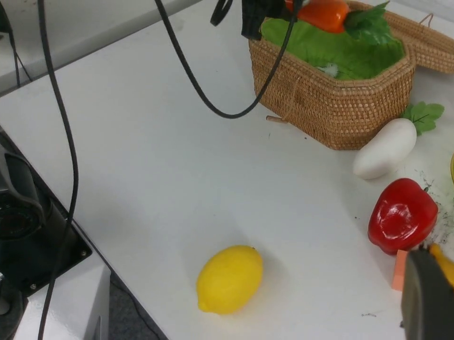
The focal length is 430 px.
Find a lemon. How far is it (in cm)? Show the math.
Pixel: (230, 278)
Endpoints: (229, 247), (229, 313)
Size in pixels = 313 - 247 = 66 px
Real size ≈ 7.5 cm
Depth = focal length · real size / size in pixels = 430 · 7.5 / 66 = 48.9 cm
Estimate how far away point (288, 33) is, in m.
0.605
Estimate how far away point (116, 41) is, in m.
1.018
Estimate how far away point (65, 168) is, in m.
0.715
